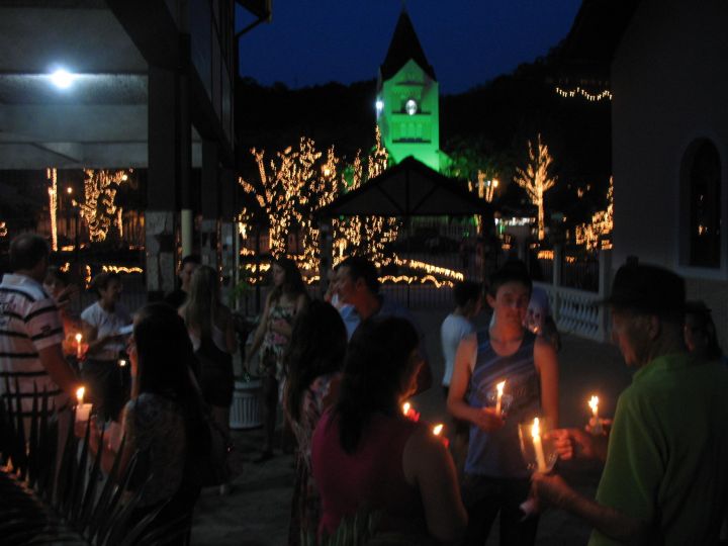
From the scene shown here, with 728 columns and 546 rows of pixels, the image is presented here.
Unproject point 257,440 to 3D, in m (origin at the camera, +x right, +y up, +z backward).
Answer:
(-1.14, -1.79, -8.84)

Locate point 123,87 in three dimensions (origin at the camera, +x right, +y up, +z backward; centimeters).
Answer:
(-367, 284, -1260)

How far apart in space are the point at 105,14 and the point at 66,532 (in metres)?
7.83

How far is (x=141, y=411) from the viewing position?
3.65m

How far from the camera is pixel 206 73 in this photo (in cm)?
1253

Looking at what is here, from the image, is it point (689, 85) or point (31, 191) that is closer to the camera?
point (689, 85)

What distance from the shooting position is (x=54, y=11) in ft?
28.3

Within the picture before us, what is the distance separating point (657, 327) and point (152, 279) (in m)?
7.73

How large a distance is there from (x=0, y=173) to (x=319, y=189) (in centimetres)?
1067

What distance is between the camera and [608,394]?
11227mm

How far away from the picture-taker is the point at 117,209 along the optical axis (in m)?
44.5

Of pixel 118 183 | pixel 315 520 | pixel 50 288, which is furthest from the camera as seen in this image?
pixel 118 183

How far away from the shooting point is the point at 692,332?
4.09 meters

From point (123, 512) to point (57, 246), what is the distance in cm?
2028

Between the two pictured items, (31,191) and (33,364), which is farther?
(31,191)

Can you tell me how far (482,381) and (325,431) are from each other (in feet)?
5.36

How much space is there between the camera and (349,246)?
26.7m

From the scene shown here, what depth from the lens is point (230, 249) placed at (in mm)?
20203

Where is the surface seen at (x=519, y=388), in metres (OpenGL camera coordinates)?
(0.80, -0.60, -4.26)

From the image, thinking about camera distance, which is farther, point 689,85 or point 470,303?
point 689,85

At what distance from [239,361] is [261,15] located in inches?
447

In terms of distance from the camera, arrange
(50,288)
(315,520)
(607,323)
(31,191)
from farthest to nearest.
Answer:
(31,191), (607,323), (50,288), (315,520)

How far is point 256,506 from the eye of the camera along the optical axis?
673cm
